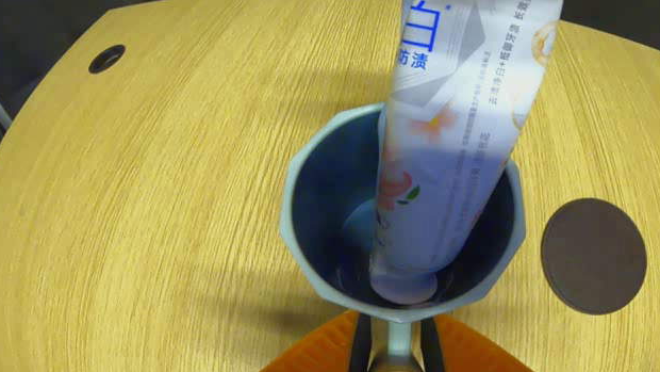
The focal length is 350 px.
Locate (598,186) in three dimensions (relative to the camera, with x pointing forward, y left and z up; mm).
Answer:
(204, -206, -3)

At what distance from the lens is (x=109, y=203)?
25.0 centimetres

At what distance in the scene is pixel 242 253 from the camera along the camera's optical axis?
0.22m

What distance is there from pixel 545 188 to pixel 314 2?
0.33 meters

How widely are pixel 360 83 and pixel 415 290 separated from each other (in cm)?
21.0

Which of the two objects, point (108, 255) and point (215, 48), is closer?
point (108, 255)

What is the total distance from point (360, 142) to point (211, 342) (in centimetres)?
17.5

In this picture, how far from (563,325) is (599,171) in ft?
0.47

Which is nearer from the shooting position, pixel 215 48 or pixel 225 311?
pixel 225 311

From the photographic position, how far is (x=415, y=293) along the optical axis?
0.13m

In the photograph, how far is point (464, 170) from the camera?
88 millimetres

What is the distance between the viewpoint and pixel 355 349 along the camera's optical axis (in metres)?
0.11

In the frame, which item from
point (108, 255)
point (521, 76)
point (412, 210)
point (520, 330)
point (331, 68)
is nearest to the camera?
point (521, 76)

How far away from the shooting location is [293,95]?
27.8cm

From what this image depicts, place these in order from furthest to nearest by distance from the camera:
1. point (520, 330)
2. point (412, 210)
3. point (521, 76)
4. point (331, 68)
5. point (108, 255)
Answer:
1. point (331, 68)
2. point (108, 255)
3. point (520, 330)
4. point (412, 210)
5. point (521, 76)

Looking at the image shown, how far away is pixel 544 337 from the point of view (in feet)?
0.54

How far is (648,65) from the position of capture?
0.834 ft

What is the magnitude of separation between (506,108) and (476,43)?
0.067 ft

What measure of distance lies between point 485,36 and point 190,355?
9.72 inches

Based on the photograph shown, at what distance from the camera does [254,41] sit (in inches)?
12.66

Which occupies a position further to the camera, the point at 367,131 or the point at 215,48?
the point at 215,48

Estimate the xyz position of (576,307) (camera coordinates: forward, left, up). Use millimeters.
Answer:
(167, -156, -95)

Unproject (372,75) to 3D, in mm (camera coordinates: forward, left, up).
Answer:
(281, -34, 110)
